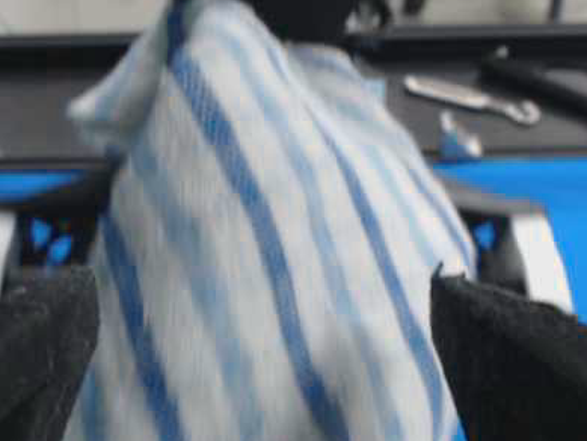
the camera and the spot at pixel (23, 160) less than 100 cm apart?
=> Yes
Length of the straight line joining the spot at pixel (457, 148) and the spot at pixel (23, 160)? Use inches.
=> ~12.5 in
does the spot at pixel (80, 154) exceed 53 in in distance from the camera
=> No
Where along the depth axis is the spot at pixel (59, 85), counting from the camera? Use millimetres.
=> Approximately 795 mm.
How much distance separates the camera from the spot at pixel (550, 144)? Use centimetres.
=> Close to 73.3 cm.
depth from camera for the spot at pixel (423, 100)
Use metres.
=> Roughly 0.778 m.
